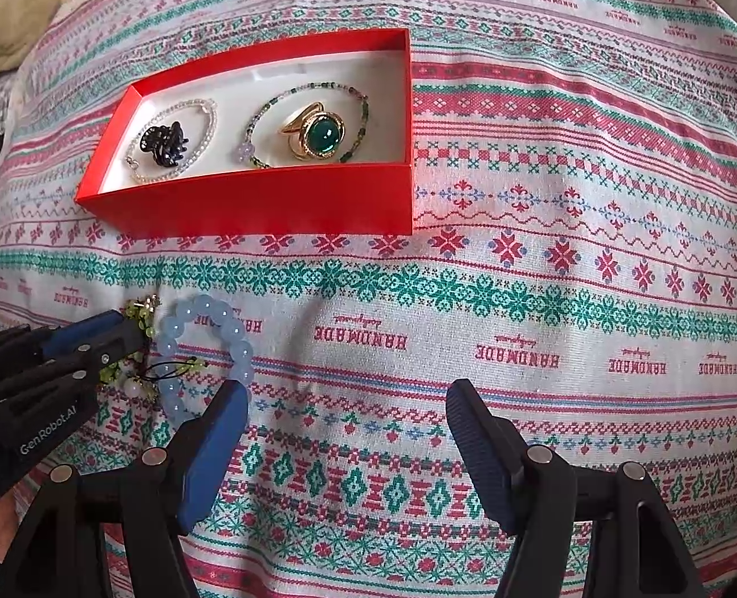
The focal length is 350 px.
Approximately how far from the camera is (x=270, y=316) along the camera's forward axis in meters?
0.165

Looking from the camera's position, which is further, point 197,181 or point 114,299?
point 114,299

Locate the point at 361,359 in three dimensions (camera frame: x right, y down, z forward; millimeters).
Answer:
(-3, 27, 154)

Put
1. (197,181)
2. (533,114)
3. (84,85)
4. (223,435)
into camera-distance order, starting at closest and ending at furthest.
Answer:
(223,435) < (197,181) < (533,114) < (84,85)

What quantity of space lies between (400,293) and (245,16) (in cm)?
27.4

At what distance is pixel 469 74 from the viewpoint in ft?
0.606

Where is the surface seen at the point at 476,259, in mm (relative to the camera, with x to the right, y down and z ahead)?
(50, -18, 155)

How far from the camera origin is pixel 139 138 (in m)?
0.166

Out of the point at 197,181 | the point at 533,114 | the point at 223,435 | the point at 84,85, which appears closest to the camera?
the point at 223,435

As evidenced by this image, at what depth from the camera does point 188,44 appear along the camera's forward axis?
0.219m

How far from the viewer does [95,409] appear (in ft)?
0.382

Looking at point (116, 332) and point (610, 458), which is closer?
point (610, 458)

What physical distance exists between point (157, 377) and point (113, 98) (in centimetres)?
26.5

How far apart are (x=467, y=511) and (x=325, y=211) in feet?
0.488

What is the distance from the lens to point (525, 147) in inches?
6.68

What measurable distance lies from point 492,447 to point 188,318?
0.159m

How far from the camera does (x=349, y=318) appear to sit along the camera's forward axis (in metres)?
0.157

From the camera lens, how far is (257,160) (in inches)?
5.86

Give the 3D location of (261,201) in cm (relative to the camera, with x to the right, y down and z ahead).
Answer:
(-4.7, -4.3, 14.6)

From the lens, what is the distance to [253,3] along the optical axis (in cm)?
23.2

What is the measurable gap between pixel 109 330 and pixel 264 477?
0.115 meters

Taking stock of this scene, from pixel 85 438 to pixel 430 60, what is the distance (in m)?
0.332

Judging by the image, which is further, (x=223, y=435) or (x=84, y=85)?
(x=84, y=85)
